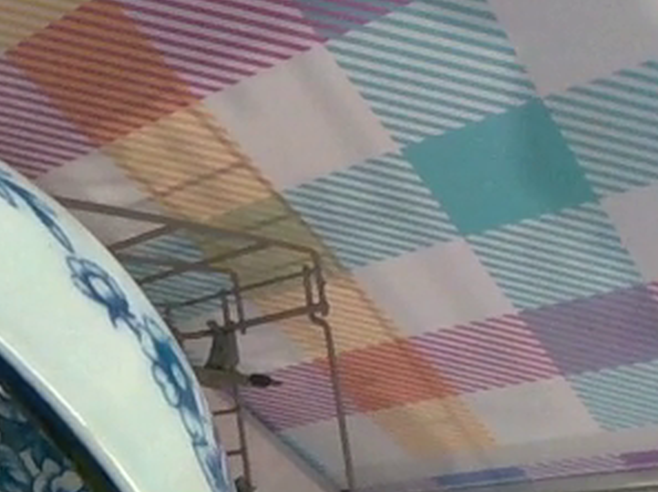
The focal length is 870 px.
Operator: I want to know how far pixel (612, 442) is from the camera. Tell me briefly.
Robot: 76.0 cm.
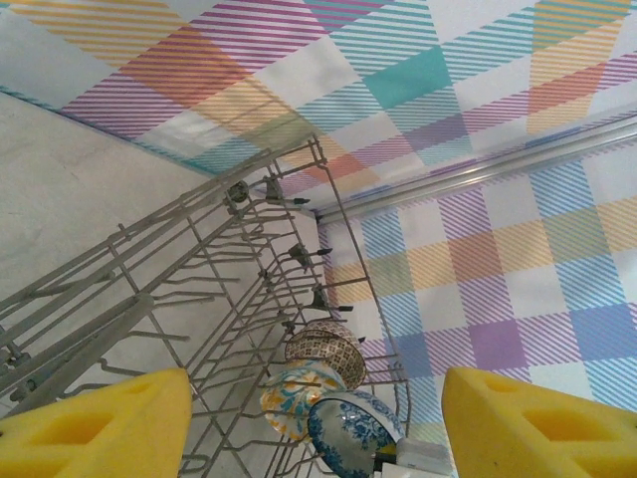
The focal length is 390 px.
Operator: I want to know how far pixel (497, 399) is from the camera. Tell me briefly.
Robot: 7.2 cm.
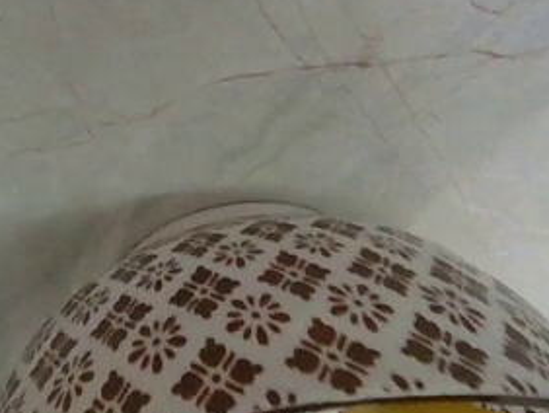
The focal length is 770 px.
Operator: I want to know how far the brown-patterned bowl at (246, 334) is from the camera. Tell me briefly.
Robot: 8.7 cm.
